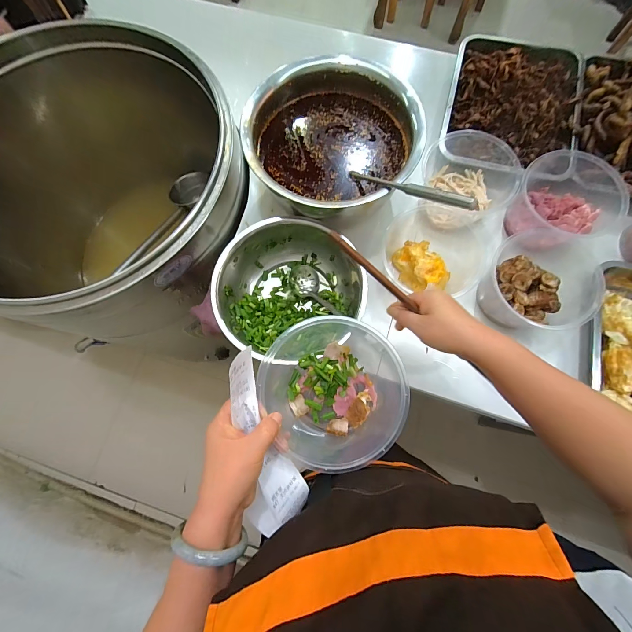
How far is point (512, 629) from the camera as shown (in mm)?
172

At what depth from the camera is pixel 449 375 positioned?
56.1 centimetres

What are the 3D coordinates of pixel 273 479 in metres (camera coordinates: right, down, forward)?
(-0.049, 0.190, 0.359)

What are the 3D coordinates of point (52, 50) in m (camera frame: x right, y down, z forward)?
(-0.605, -0.610, 0.708)

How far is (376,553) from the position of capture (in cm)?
21.7

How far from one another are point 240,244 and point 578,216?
61.3 cm

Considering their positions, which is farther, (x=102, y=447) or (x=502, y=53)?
(x=102, y=447)

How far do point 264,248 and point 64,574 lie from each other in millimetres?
998

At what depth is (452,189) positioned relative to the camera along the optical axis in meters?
0.613

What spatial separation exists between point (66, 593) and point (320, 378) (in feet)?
2.970

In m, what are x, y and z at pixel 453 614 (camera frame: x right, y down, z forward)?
(0.080, 0.173, 0.179)

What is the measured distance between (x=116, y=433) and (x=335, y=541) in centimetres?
142.6

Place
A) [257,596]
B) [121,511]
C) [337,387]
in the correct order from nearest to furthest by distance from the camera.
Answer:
1. [257,596]
2. [337,387]
3. [121,511]

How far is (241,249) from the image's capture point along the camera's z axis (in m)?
0.547

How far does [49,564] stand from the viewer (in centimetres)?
83.1

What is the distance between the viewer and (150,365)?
139.0 cm

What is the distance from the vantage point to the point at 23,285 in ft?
2.621

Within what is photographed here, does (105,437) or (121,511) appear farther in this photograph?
(105,437)

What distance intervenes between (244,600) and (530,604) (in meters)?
0.188

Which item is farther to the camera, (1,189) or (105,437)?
(105,437)

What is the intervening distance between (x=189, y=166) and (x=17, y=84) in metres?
0.432

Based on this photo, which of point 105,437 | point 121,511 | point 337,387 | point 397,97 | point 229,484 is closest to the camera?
point 229,484

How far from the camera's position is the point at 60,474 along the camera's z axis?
1.285 meters
